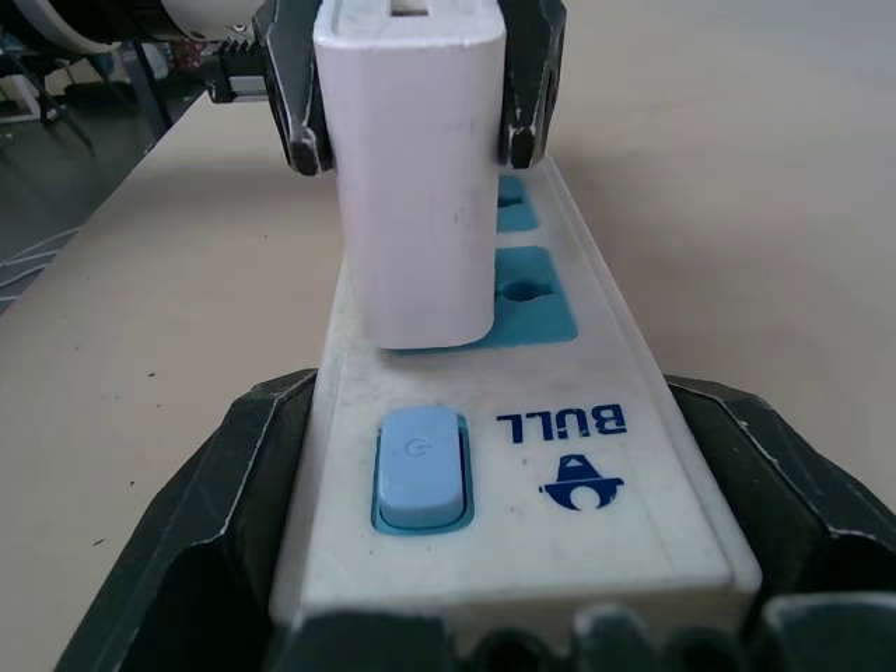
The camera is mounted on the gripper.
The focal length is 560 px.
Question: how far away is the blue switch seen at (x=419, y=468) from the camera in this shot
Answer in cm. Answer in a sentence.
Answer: The image puts the blue switch seen at (x=419, y=468) at a depth of 7.1 cm.

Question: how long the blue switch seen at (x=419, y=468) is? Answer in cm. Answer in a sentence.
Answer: Taking its longest dimension, the blue switch seen at (x=419, y=468) measures about 1.7 cm.

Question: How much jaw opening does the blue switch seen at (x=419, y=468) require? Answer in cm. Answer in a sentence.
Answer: The blue switch seen at (x=419, y=468) measures 1.2 cm across.

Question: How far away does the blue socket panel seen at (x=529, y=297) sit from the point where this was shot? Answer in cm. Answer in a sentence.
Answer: The blue socket panel seen at (x=529, y=297) sits 10.7 cm from the camera.

